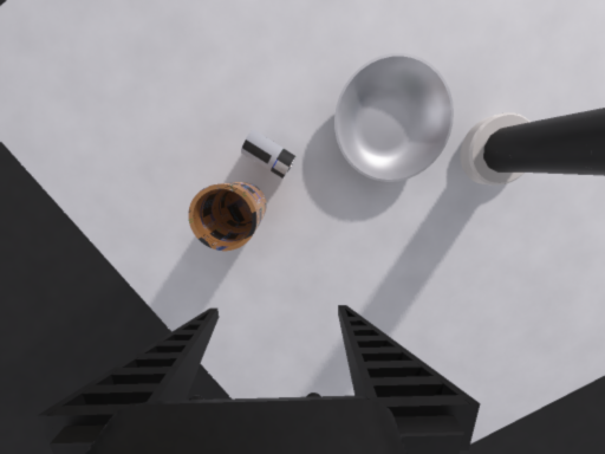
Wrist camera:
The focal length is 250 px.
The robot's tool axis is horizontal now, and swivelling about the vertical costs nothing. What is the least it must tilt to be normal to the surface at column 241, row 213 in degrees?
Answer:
90°
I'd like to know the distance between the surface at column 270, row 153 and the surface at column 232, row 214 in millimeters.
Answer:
102 millimetres
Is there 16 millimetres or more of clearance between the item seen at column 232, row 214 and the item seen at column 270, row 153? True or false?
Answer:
true
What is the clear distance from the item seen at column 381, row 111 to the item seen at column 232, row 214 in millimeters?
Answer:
111 millimetres
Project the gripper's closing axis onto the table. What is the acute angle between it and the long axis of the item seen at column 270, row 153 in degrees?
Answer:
33°
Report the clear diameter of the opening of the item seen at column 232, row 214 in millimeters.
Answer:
57 millimetres
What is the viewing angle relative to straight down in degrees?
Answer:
13°
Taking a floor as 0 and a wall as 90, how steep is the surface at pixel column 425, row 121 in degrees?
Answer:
37°
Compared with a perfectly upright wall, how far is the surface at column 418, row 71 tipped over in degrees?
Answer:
34°
